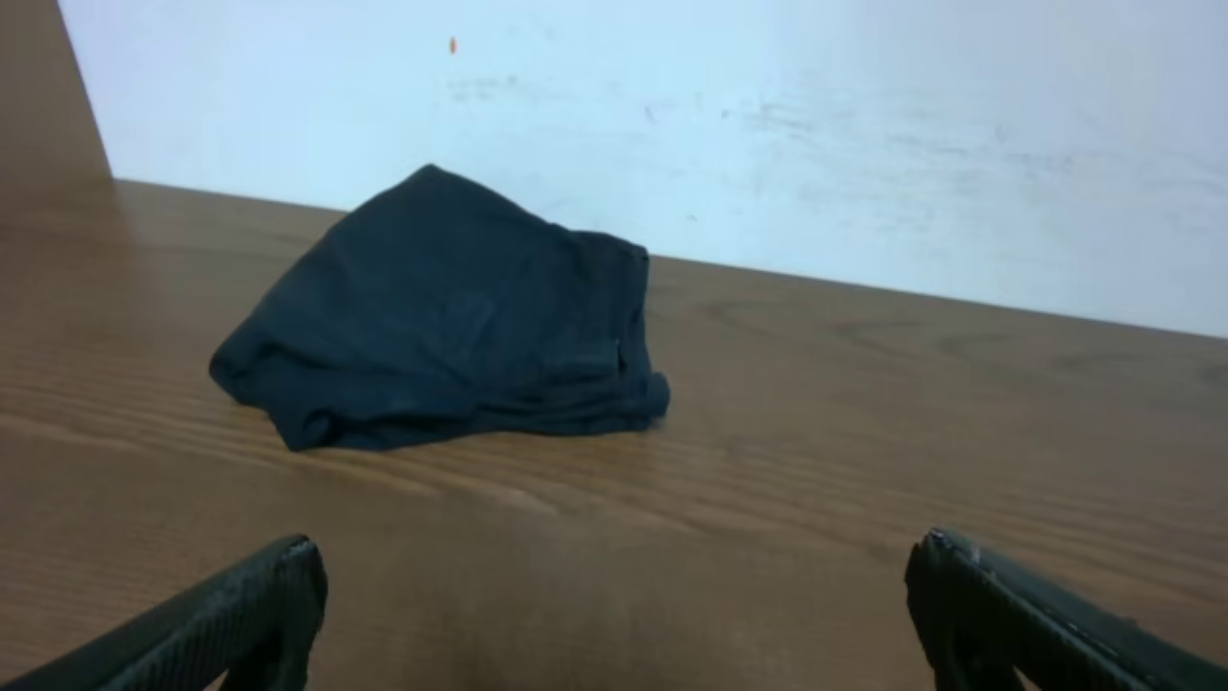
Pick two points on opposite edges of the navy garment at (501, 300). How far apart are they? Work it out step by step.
Physical span ≈ 26.2 cm
Edge pixels: (248, 318), (644, 290)
Span in the image = √((644 - 248)² + (318 - 290)²) = 397 px
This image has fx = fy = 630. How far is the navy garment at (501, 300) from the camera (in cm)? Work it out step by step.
Distance = focal length × physical span / span in the image = 630 × 26.2 / 397 = 41.6 cm
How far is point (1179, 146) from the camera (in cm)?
52.6
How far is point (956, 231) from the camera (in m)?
0.579
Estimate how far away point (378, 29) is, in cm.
52.9
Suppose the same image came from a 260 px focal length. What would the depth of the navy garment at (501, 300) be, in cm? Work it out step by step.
Distance = focal length × physical span / span in the image = 260 × 26.2 / 397 = 17.2 cm
